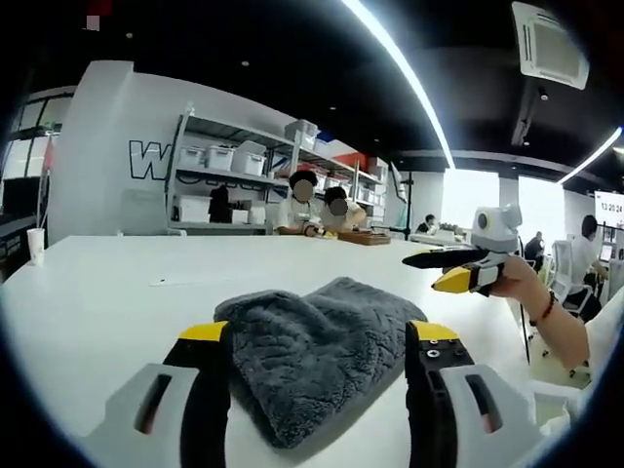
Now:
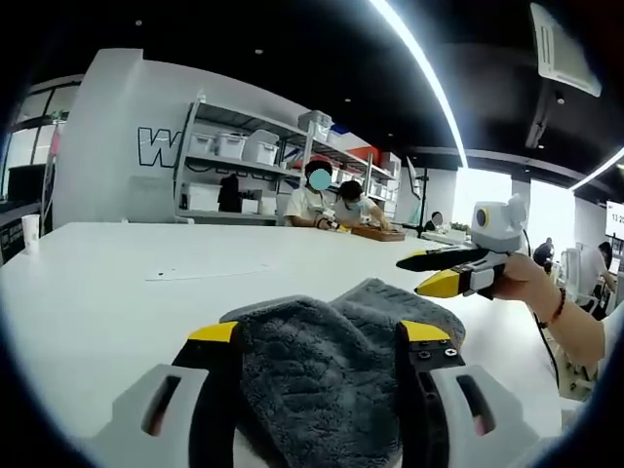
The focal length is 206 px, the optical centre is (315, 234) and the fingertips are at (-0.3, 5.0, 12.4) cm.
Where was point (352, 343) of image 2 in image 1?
[317, 325]
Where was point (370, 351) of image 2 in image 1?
[330, 330]
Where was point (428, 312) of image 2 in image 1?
[387, 303]
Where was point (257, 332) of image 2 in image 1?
[243, 316]
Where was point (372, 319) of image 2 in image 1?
[337, 307]
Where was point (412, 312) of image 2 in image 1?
[373, 303]
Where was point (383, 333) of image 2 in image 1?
[344, 318]
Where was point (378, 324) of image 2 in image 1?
[340, 311]
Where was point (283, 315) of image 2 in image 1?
[263, 303]
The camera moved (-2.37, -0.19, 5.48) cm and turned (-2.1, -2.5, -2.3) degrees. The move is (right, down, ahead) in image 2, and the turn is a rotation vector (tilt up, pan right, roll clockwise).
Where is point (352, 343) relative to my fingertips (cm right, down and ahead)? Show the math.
In image 1: (317, 325)
Lens distortion: too large to triangulate
Depth ≈ 15.3 cm
Right of the camera ≈ 3.1 cm
Down from the camera ≈ 9.2 cm
From the fingertips = (right, down, depth) - fingertips = (3.1, 9.2, 15.3) - (-0.3, 5.0, 12.4) = (3.4, 4.2, 2.9) cm
Between the fingers? no
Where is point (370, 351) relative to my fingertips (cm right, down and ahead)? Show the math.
In image 1: (330, 330)
Lens distortion: too large to triangulate
Depth ≈ 14.3 cm
Right of the camera ≈ 4.5 cm
Down from the camera ≈ 9.5 cm
From the fingertips = (right, down, depth) - fingertips = (4.5, 9.5, 14.3) - (-0.3, 5.0, 12.4) = (4.8, 4.5, 1.9) cm
Between the fingers? no
